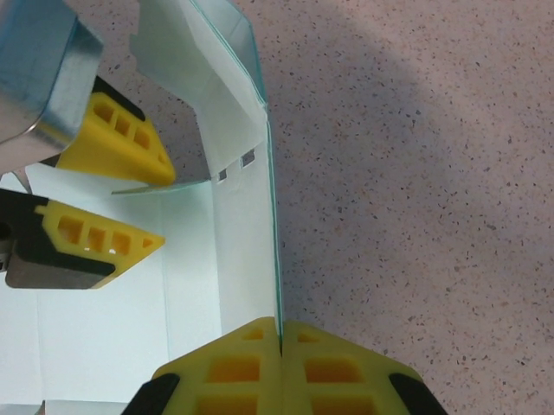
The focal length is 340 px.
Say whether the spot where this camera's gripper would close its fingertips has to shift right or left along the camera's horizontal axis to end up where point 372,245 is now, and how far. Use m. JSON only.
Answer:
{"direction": "right", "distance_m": 0.072}

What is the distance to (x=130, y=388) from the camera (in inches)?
9.06

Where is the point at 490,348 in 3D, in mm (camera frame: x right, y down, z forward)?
(159, 104, 252)

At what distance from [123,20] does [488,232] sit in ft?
1.158

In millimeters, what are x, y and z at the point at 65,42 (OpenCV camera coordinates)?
(-55, -44, 87)

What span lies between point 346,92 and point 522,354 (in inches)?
9.60

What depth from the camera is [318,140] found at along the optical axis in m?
0.276

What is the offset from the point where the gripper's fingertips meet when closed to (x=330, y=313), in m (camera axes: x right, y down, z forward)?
(0.038, 0.043, 0.163)

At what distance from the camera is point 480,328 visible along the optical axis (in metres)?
0.254

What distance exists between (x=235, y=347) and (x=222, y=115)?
121 millimetres

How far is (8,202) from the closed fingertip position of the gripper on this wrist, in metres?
0.109

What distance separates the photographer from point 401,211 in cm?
26.7

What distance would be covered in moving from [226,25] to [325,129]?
173 mm

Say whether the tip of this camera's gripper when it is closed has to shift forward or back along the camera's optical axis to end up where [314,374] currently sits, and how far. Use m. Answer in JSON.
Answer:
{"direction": "back", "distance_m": 0.021}

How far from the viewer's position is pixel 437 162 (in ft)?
0.896

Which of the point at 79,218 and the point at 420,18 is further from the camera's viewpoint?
the point at 420,18

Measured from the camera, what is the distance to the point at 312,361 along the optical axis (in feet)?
0.234

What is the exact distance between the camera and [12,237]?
0.389ft

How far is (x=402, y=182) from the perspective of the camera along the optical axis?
0.271 m

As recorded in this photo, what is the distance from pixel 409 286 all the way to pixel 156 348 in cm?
19.0

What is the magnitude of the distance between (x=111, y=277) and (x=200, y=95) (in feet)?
0.342

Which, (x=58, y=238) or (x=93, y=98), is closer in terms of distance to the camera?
(x=58, y=238)

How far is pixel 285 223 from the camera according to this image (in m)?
0.266

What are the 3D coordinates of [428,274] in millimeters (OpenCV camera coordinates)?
(116, 49, 260)

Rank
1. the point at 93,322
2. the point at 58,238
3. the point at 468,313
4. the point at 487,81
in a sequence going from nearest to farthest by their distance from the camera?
the point at 58,238
the point at 93,322
the point at 468,313
the point at 487,81

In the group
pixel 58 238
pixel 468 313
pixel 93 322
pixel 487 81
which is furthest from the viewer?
pixel 487 81

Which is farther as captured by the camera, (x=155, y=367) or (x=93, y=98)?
(x=155, y=367)
